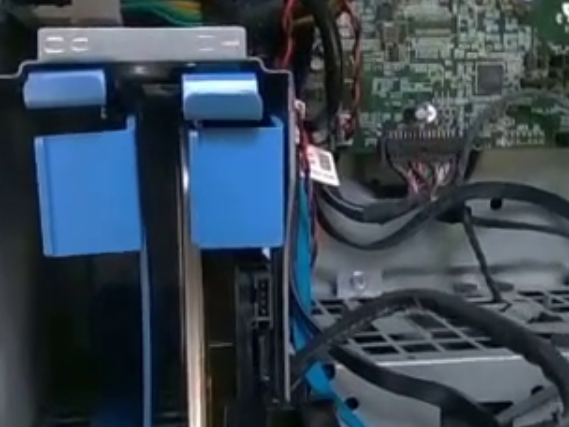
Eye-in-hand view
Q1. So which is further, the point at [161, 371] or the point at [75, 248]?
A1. the point at [161, 371]

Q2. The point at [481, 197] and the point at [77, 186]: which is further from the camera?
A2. the point at [481, 197]

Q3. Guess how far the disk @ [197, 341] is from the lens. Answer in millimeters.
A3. about 165 mm

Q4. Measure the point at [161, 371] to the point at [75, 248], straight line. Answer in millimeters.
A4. about 59 mm

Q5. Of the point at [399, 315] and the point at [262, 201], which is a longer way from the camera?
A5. the point at [399, 315]

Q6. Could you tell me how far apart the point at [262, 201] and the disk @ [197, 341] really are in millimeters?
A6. about 35 mm

